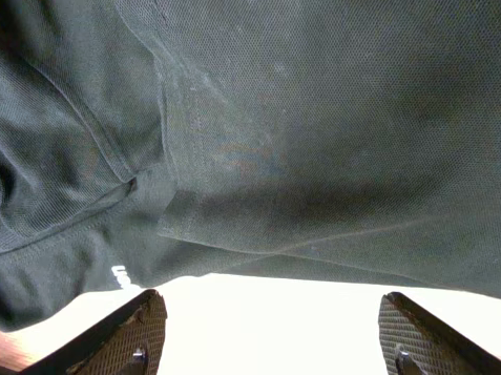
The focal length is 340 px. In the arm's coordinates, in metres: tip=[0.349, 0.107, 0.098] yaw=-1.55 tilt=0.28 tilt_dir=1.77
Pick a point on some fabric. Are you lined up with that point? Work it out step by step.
Fabric: pixel (291, 138)
Where the gripper would land: (321, 173)
Error right in the image ≈ -0.016 m
Error up in the image ≈ 0.017 m
Image right, in the arm's axes = (cos(yaw), sin(yaw)) = (cos(-1.55), sin(-1.55)) = (0.021, -1.000)
Image up, in the arm's axes = (-sin(yaw), cos(yaw)) = (1.000, 0.021)
Move = error right * image right + error up * image up = -0.016 * (0.021, -1.000) + 0.017 * (1.000, 0.021) = (0.017, 0.016) m
New position = tip + move = (0.349, 0.107) + (0.017, 0.016) = (0.366, 0.123) m
Length of the move = sqrt(0.017^2 + 0.016^2) = 0.023 m
Lined up (within 0.02 m)? 0.023 >= 0.02, so no
